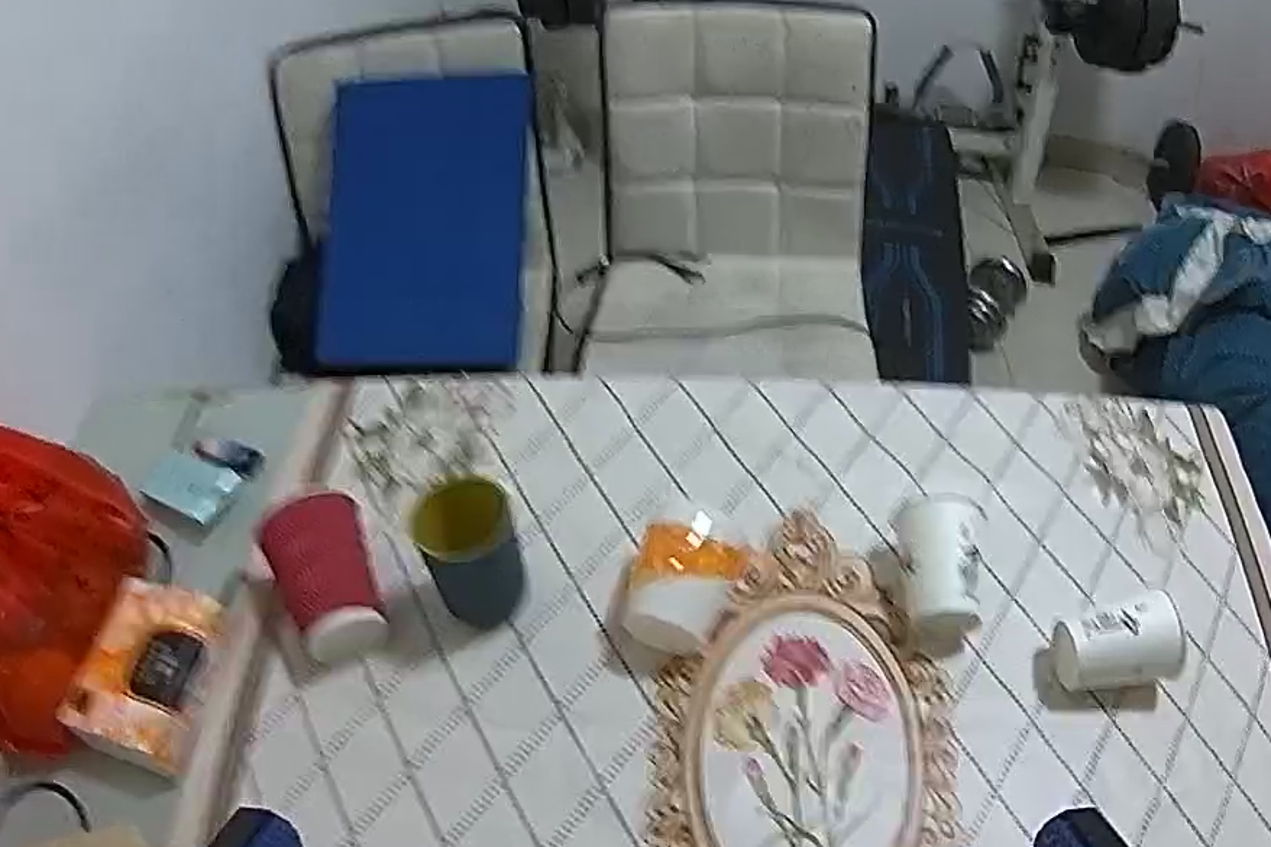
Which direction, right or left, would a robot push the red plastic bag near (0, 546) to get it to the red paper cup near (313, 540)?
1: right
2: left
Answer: 1
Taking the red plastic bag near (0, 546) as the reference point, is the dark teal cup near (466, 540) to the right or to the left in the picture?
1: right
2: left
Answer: 1
